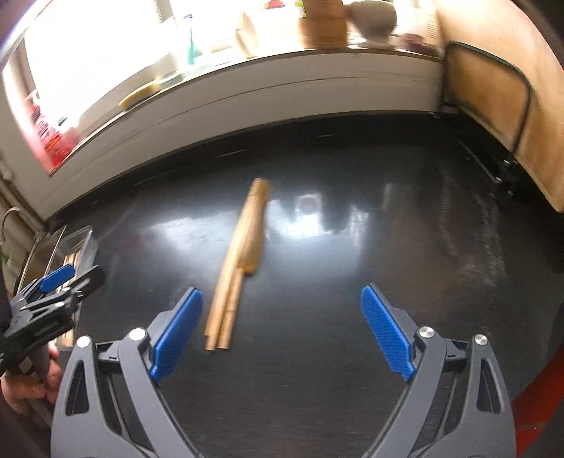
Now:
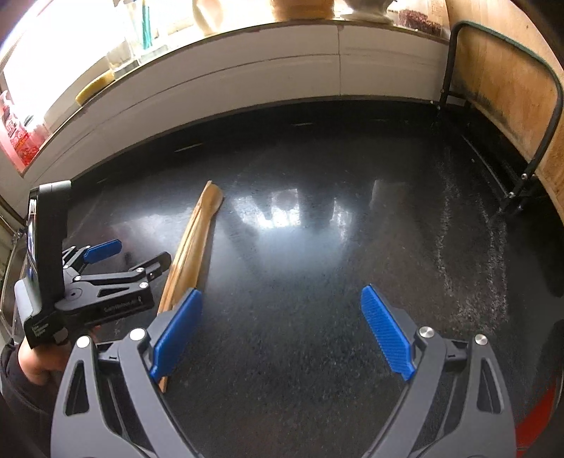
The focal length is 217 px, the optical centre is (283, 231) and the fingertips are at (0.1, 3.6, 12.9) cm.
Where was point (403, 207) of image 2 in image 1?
[411, 207]
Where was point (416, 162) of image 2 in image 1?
[420, 167]
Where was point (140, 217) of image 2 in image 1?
[171, 220]
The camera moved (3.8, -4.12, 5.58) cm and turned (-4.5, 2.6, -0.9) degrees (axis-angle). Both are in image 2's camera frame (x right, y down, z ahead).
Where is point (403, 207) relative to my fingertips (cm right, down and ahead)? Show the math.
Same point in image 1: (411, 207)
Lens distortion: too large to triangulate
Depth ≈ 21.5 cm
Right of the camera ≈ 13.4 cm
Down from the camera ≈ -2.7 cm
Offset = (right, down, depth) - fingertips = (13.4, -2.7, 21.5) - (0.1, 3.6, 12.9) = (13.3, -6.3, 8.6) cm
If I closed now, would that point be between the fingertips? no
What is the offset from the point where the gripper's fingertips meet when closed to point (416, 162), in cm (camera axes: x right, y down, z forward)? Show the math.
Same point in image 1: (420, 167)
Lens distortion: too large to triangulate
Depth ≈ 25.0 cm
Right of the camera ≈ 18.6 cm
Down from the camera ≈ -9.6 cm
Offset = (right, down, depth) - fingertips = (18.6, -9.6, 25.0) - (0.1, 3.6, 12.9) = (18.5, -13.2, 12.1) cm
If I closed now, would that point be between the fingertips? no
